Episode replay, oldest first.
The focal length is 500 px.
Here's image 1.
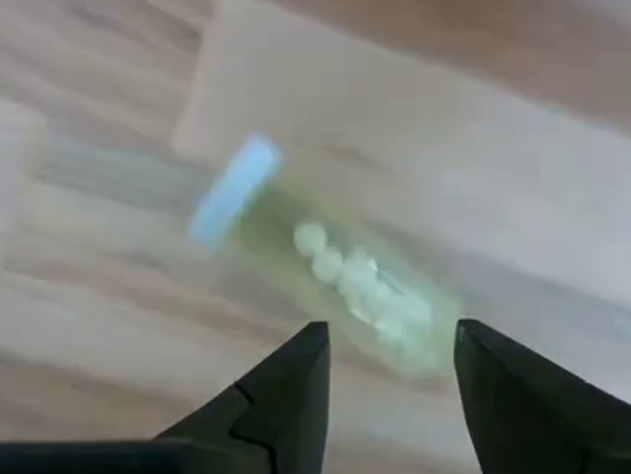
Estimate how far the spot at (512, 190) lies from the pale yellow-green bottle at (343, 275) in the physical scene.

5 centimetres.

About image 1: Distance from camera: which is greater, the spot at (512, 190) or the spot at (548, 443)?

The spot at (512, 190).

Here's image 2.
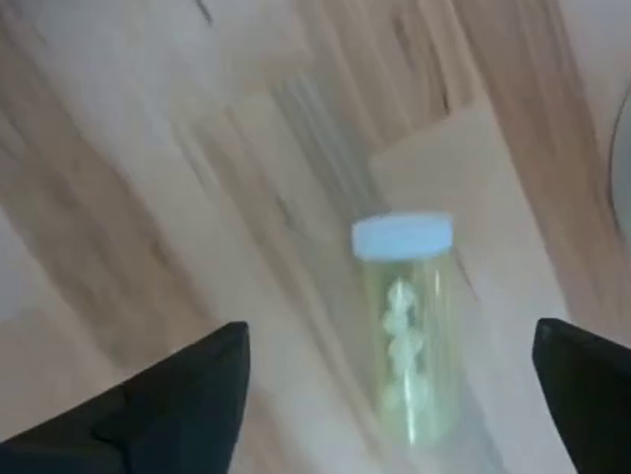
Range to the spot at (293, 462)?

15 centimetres.

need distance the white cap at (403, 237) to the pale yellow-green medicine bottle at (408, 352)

4 centimetres.

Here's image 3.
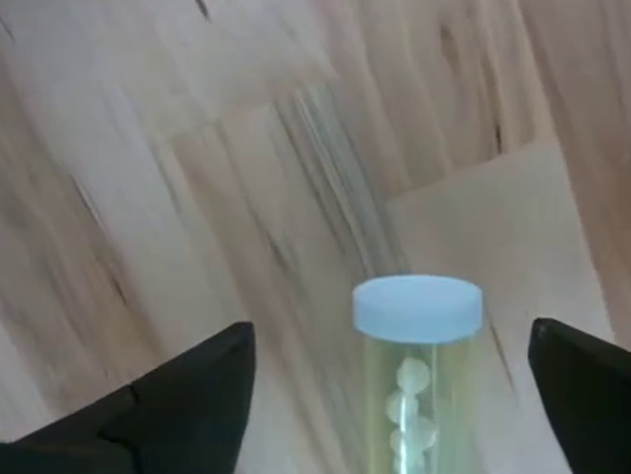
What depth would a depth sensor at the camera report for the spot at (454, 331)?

11 centimetres.

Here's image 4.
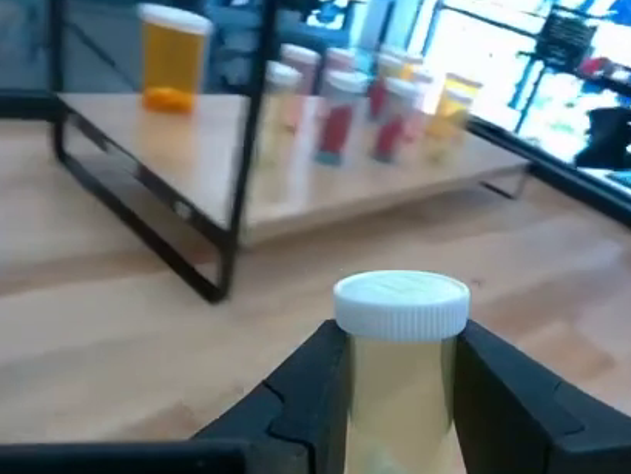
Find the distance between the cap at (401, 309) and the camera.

9 centimetres.

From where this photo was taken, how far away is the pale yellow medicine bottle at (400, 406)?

9 centimetres.

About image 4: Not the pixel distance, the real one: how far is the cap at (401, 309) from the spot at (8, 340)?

20 centimetres.

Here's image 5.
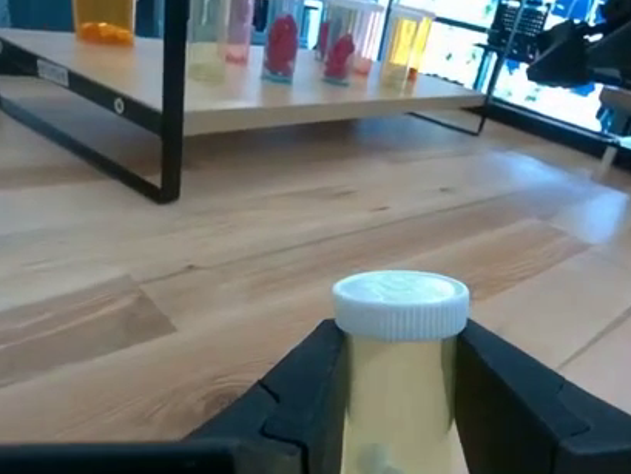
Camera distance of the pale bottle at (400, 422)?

9 centimetres.

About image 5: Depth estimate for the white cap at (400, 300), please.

9 centimetres.

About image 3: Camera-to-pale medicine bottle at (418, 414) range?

12 centimetres.

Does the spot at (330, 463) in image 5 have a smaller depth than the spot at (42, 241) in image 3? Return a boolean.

True

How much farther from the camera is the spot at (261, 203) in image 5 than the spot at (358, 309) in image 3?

17 centimetres.

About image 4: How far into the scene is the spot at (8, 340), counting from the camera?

22 centimetres.

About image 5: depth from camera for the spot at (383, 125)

51 centimetres.

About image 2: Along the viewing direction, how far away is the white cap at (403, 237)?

14 centimetres.

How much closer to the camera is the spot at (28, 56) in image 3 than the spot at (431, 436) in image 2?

6 centimetres.

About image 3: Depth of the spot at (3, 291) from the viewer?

11 centimetres.

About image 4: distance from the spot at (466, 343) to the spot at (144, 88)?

36 centimetres.

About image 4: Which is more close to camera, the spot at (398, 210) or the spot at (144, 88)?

The spot at (144, 88).

